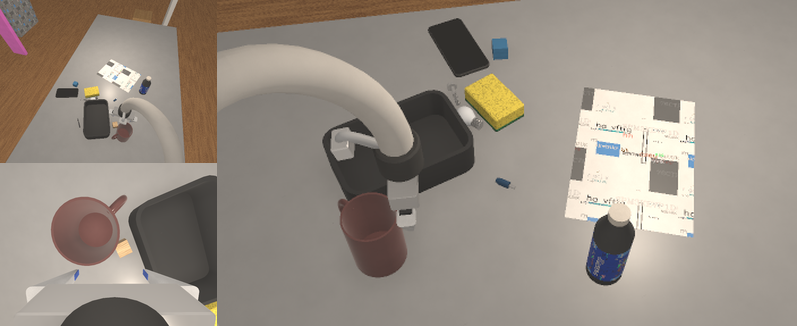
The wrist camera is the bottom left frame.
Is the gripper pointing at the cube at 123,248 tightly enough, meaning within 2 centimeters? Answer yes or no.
no
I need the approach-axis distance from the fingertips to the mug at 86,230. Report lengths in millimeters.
about 89 millimeters
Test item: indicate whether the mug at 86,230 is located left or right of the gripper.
left
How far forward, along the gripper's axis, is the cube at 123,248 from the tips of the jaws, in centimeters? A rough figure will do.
about 7 centimeters
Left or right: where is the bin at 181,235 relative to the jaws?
right
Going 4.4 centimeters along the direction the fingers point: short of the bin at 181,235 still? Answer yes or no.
yes
